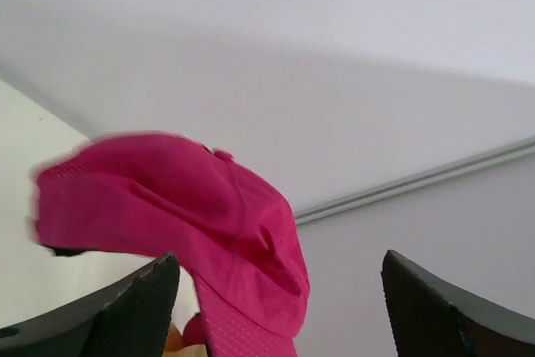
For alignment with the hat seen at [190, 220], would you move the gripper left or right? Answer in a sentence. Relative to the end effector, the hat seen at [190, 220] falls on the left.
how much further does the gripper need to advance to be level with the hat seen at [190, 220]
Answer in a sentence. The hat seen at [190, 220] lies ahead of the gripper tips, along the gripper axis, by 4.7 centimeters.
